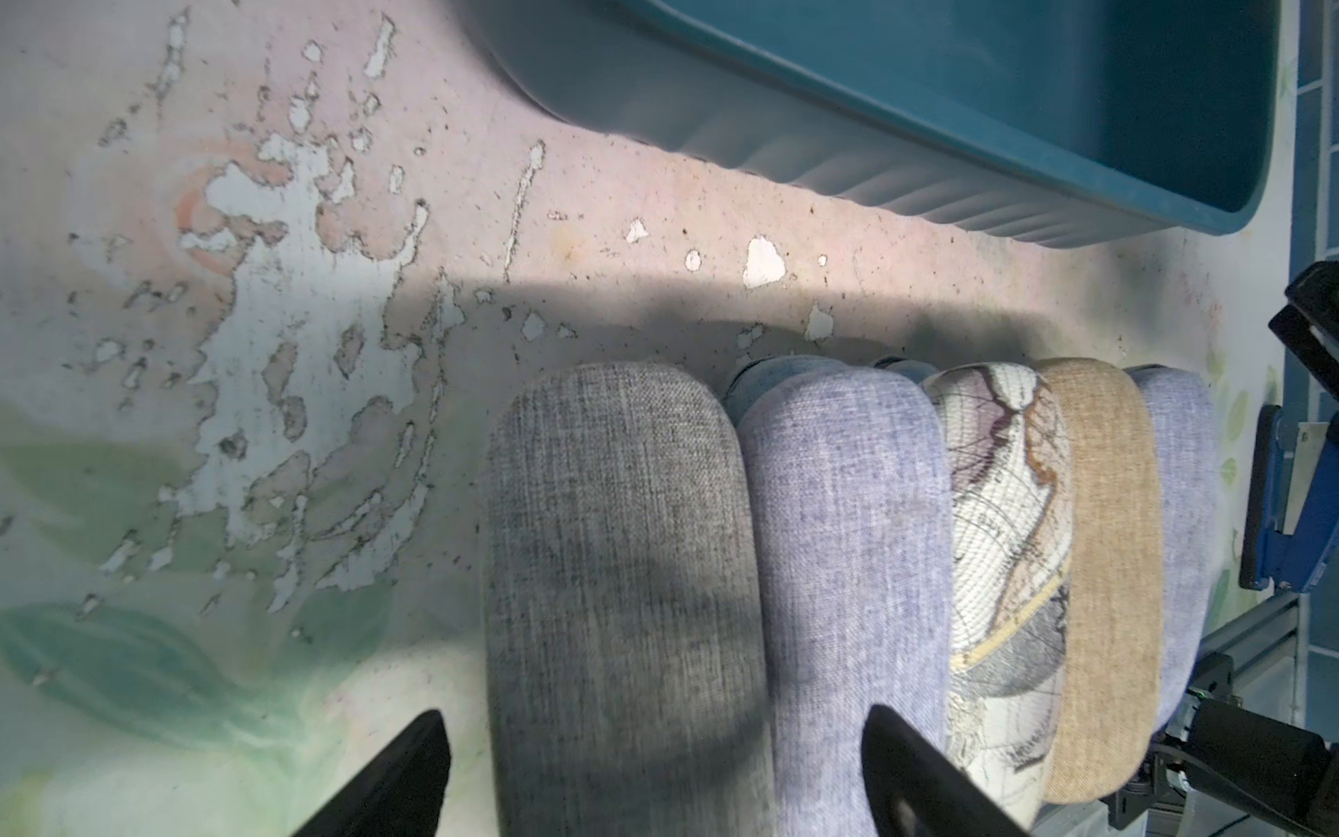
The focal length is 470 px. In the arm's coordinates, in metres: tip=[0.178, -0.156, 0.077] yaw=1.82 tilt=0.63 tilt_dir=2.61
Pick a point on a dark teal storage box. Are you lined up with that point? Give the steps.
Dark teal storage box: at (764, 91)
Going straight down, the gripper lands at: (656, 710)
Gap right in the image: about 0.032 m
Gap up in the image: about 0.126 m
Image right, in the arm's axes = (cos(yaw), sin(yaw)) = (cos(1.82), sin(1.82)) = (-0.247, 0.969)
Image up, in the arm's axes = (-sin(yaw), cos(yaw)) = (-0.969, -0.247)
Move = gap right * image right + gap up * image up = 0.032 * (-0.247, 0.969) + 0.126 * (-0.969, -0.247) = (-0.130, 0.000) m
Target = tip + move = (0.178, -0.156) + (-0.130, 0.000) = (0.048, -0.156) m
Length of the move = sqrt((-0.130)^2 + 0.000^2) = 0.130 m
Lined up (within 0.02 m)? 0.130 >= 0.02, so no
